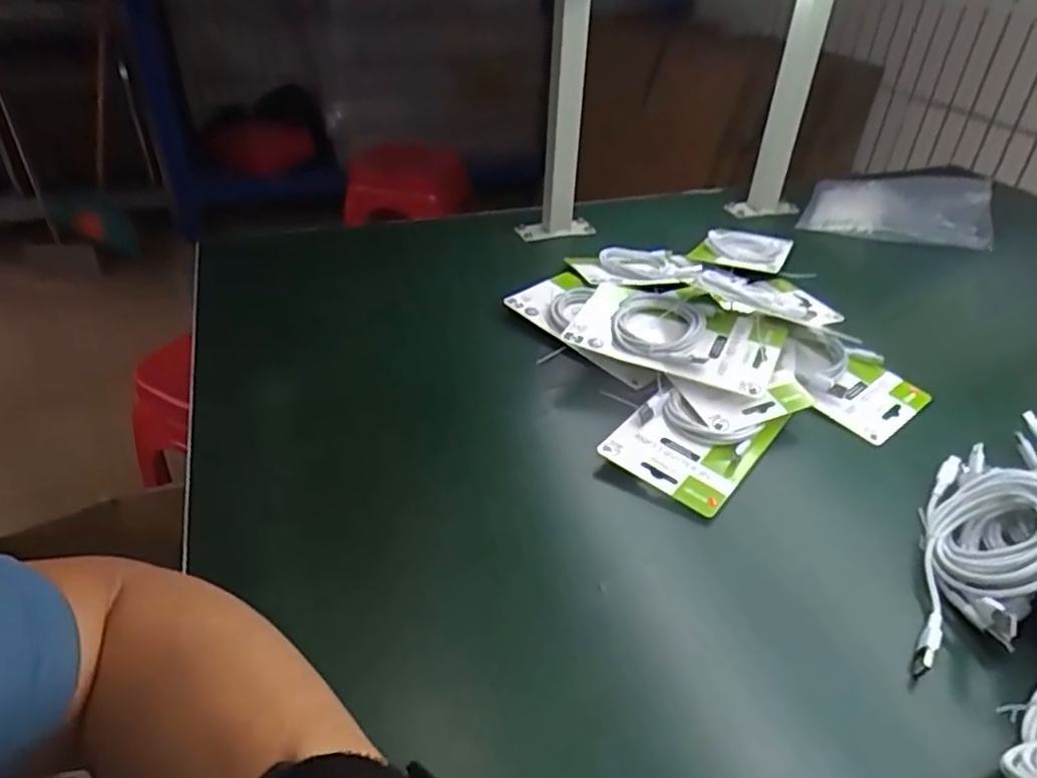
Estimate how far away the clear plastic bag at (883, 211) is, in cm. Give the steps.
Edges: (802, 213), (993, 230)
True size ~ 27.1 cm
Apparent size = sqrt((993 - 802)**2 + (230 - 213)**2) = 192 px
Focal length ~ 690 px
Depth = focal length * true size / apparent size = 690 * 27.1 / 192 = 97.4 cm
